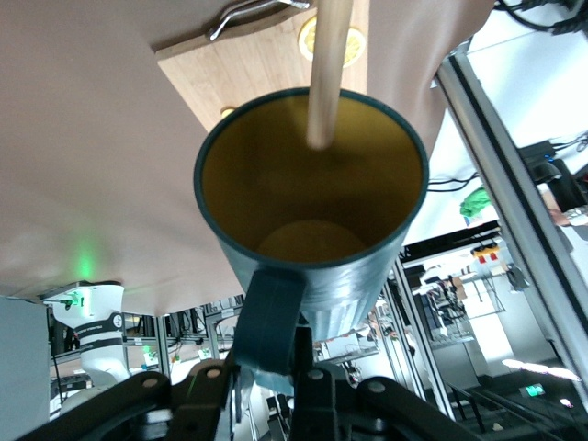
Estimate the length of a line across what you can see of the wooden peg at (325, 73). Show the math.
True size ≈ 1.1 cm
Edge pixels: (312, 73), (341, 75)
Size in the image = √((341 − 312)² + (75 − 73)²) = 29 px
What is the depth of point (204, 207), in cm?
12.3
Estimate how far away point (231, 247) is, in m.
0.11
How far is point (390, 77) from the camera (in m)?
0.52
